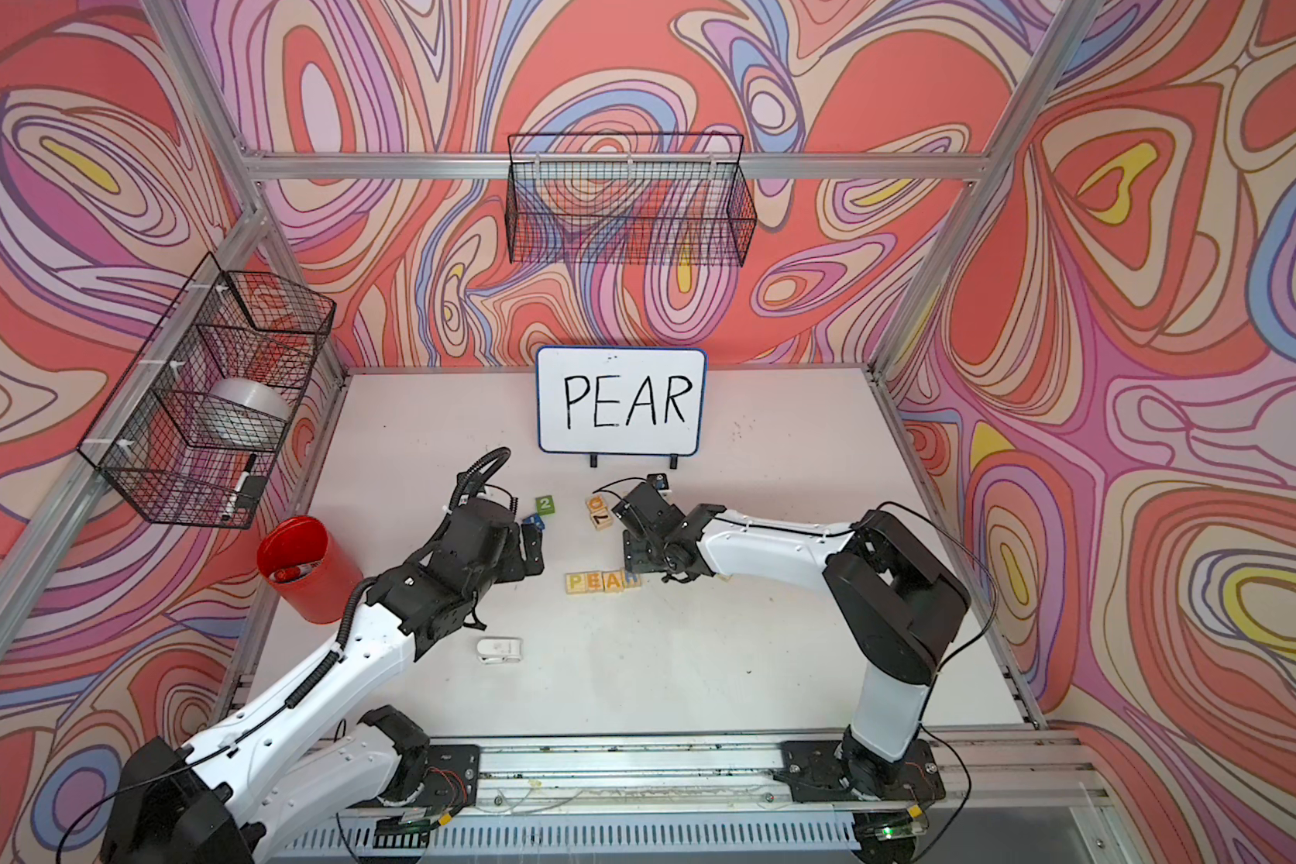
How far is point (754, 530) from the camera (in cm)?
61.4
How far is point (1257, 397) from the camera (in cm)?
56.3
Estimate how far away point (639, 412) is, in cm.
102.1
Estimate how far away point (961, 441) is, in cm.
100.4
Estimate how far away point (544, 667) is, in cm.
84.2
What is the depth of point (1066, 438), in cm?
78.5
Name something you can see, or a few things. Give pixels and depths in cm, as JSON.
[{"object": "whiteboard with PEAR text", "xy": [592, 400], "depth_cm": 101.9}, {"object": "white tape roll in basket", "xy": [260, 415], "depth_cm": 71.5}, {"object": "red plastic cup", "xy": [307, 568], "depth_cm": 84.7}]
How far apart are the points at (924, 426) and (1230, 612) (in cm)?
56.6
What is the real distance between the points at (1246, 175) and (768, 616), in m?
0.745
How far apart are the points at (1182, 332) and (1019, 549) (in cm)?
37.6
